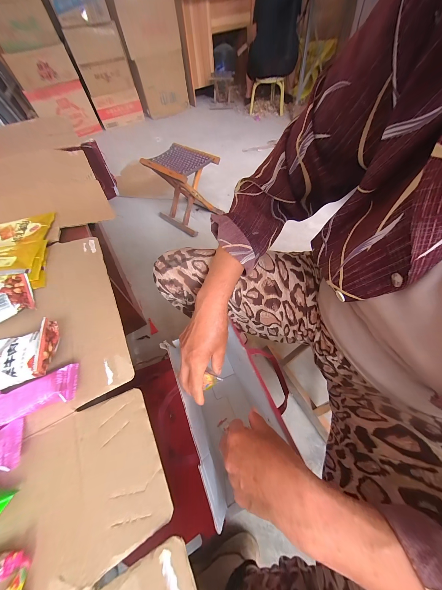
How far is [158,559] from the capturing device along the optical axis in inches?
7.04

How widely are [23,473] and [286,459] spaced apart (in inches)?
10.72

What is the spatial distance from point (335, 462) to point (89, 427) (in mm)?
337

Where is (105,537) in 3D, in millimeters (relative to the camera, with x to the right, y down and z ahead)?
(-106, 221, 185)

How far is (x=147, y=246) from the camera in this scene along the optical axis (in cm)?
109.6

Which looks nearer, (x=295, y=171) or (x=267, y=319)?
(x=295, y=171)

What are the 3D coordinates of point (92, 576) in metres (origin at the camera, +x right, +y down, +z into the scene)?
(-0.108, 0.235, 0.170)

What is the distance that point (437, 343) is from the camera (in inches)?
6.97

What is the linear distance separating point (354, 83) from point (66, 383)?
0.42 m

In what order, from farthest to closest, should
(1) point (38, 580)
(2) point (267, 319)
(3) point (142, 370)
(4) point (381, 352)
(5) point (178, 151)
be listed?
(5) point (178, 151) > (3) point (142, 370) > (2) point (267, 319) > (4) point (381, 352) > (1) point (38, 580)

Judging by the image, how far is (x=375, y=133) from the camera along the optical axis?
0.18 meters

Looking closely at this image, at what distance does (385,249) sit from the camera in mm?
190

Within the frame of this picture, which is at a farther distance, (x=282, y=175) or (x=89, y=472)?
(x=282, y=175)

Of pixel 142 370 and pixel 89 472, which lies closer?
pixel 89 472

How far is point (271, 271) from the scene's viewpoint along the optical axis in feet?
1.21

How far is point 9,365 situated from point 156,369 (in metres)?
0.39

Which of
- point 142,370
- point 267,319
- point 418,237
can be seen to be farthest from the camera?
point 142,370

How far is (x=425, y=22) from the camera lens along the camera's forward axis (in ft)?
0.40

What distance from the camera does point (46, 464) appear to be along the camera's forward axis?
211 mm

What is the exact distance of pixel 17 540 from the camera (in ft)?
0.59

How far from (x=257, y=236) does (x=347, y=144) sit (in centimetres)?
14.1

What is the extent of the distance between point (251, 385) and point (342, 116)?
560 mm

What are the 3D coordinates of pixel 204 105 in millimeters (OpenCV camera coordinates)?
(-179, -2029, 2058)
